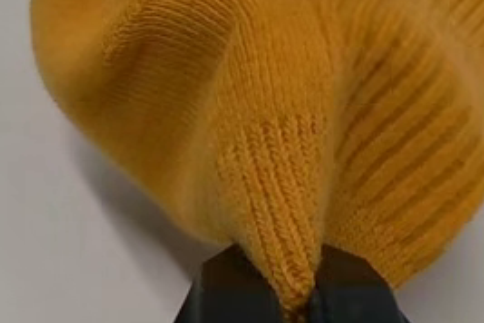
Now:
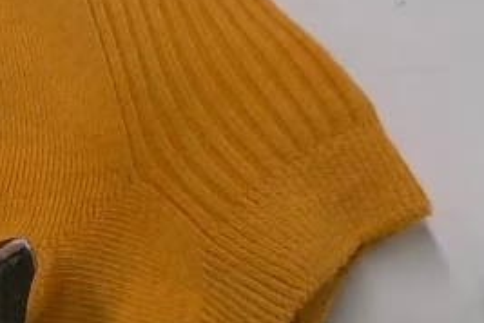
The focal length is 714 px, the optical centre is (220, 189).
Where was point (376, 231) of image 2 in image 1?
moved
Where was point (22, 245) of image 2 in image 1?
on the gripper
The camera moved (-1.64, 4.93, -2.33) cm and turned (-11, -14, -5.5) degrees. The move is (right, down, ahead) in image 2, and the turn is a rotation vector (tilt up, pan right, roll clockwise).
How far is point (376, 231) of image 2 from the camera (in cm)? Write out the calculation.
Match in image 1: it moved, so can't triangulate
Depth by eye ~ 12.1 cm
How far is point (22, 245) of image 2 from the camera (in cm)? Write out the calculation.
Match in image 1: it moves with the camera, so can't triangulate
Depth by eye ~ 9.8 cm
